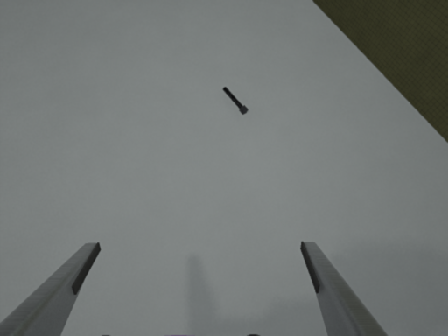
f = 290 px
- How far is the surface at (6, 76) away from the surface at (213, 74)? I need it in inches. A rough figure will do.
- Roughly 9 in
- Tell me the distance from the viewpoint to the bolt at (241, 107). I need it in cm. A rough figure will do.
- Roughly 29 cm
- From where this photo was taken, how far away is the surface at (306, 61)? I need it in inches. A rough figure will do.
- Roughly 13 in
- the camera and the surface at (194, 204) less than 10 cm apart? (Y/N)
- N
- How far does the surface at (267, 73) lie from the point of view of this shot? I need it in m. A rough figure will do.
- Roughly 0.32 m
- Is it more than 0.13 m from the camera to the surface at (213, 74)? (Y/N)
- Y
